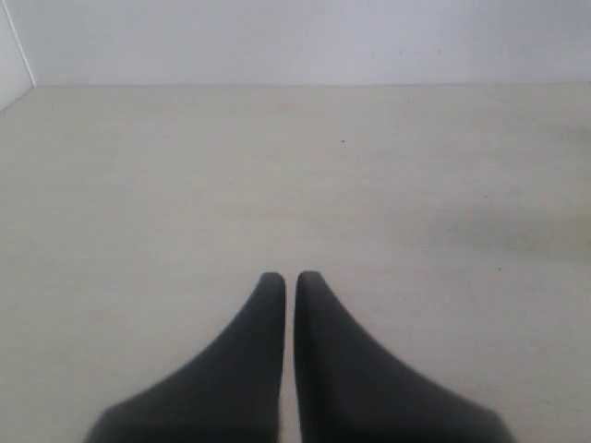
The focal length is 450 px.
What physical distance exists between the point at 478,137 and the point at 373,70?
19.6 centimetres

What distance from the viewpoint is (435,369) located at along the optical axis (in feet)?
0.959

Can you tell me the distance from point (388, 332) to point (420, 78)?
1.493 feet

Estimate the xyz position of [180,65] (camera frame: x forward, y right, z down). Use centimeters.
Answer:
(67.5, -16.7, -20.1)

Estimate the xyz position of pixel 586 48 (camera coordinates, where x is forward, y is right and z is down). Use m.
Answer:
(0.622, 0.397, -0.207)

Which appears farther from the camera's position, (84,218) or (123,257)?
(84,218)

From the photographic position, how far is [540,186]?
1.480 ft

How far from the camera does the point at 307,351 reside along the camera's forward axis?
8.9 cm

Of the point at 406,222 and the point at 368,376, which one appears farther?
the point at 406,222

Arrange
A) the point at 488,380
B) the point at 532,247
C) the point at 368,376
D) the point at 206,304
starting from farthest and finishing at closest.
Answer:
1. the point at 532,247
2. the point at 206,304
3. the point at 488,380
4. the point at 368,376

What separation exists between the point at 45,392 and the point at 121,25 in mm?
518

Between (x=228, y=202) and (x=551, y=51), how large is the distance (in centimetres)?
49.9

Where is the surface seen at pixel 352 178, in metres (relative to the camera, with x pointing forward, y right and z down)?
(0.475, 0.062, -0.024)

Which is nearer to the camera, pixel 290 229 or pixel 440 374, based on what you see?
pixel 440 374

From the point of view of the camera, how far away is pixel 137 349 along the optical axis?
0.313 m

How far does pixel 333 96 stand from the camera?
64.8cm

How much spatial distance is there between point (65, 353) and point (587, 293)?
375mm

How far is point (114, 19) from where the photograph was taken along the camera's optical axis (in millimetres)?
641

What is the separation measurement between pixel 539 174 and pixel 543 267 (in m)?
0.142

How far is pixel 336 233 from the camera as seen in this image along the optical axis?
40.4cm

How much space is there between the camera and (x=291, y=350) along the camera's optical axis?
114mm

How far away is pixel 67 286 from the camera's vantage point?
1.196ft

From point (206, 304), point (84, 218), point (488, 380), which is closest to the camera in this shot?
point (488, 380)
